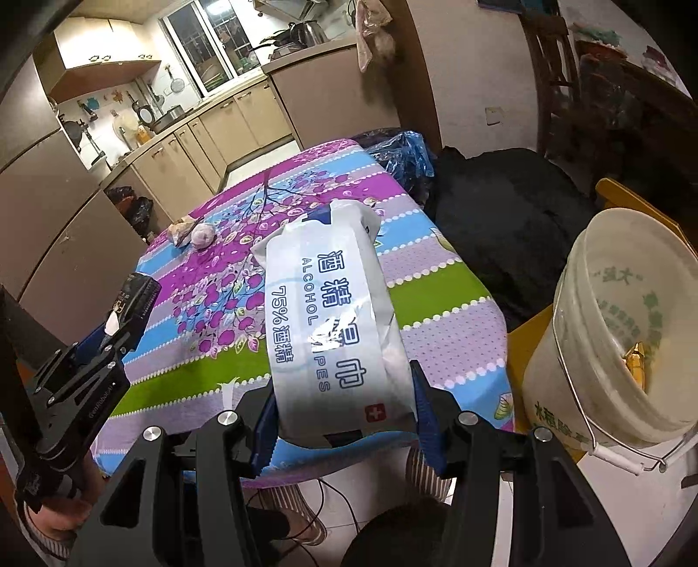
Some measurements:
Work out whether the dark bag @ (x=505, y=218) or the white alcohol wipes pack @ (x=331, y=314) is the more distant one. the dark bag
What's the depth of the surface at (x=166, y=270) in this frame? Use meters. 0.424 metres
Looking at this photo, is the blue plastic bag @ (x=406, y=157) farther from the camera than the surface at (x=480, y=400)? yes
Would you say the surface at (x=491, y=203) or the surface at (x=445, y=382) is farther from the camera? the surface at (x=491, y=203)
